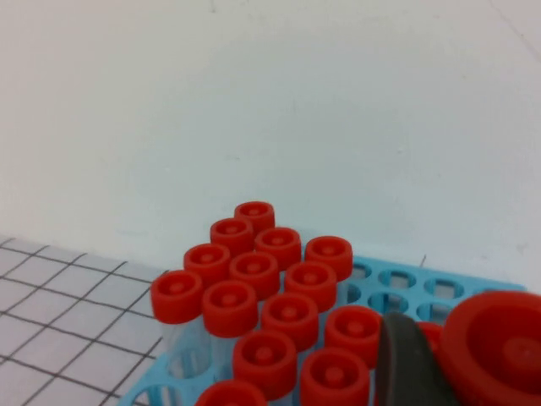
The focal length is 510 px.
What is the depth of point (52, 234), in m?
0.513
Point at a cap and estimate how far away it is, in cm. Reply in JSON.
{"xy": [499, 347], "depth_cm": 11.3}
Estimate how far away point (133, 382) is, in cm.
34.7
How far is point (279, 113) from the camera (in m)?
0.369
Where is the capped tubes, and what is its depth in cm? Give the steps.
Position in the image: (279, 313)
Endpoints: (267, 300), (317, 333)
Span in the image = √((317 - 267)² + (333 - 300)²) = 60 px
Physical span ≈ 2.8 cm
Depth = focal length · physical span / span in the image = 510 · 2.8 / 60 = 23.8 cm
